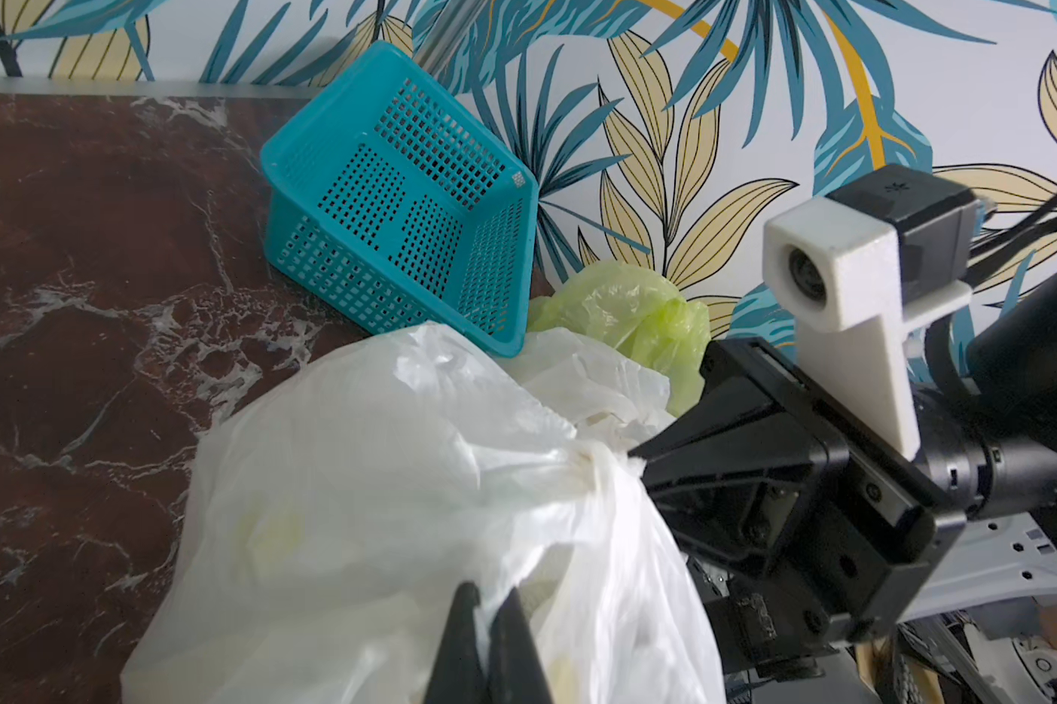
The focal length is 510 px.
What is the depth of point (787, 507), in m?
0.185
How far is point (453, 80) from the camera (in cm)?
83.2
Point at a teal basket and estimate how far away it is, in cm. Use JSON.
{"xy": [403, 207], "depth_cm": 64.2}
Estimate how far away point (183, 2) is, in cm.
47.4
